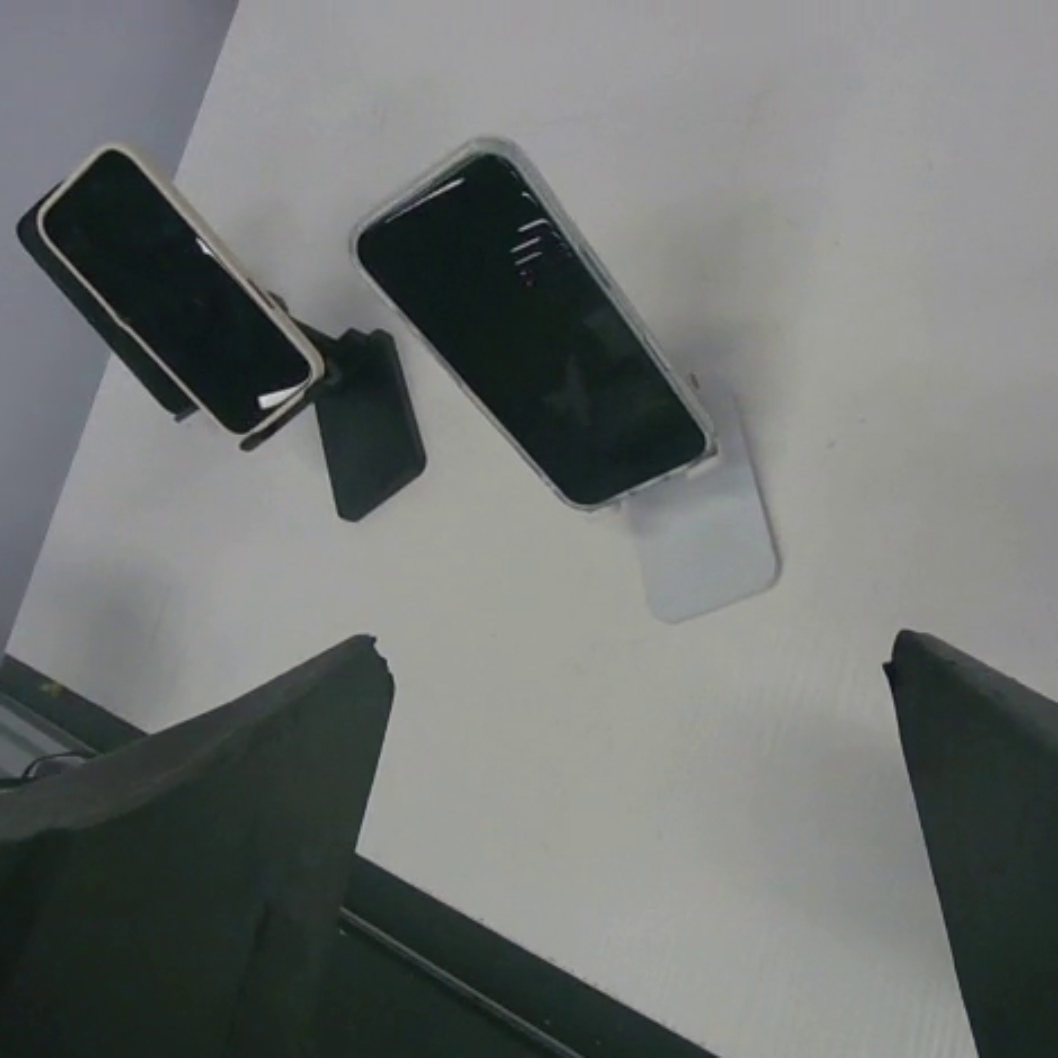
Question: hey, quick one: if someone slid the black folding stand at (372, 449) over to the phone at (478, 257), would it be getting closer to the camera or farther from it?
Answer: closer

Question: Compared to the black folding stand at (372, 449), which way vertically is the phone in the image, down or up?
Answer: up

